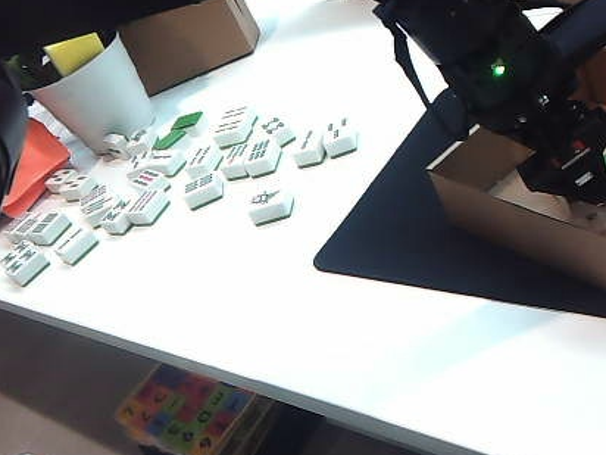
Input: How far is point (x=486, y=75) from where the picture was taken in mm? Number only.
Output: 391
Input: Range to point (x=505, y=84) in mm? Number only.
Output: 392
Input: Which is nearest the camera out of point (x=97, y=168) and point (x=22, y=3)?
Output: point (x=22, y=3)
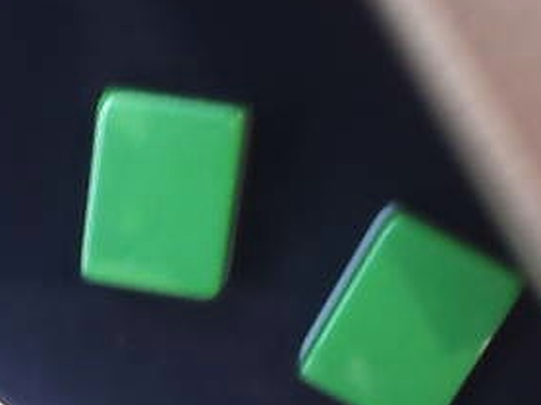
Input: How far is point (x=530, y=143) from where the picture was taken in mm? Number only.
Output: 212
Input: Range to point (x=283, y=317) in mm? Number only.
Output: 220
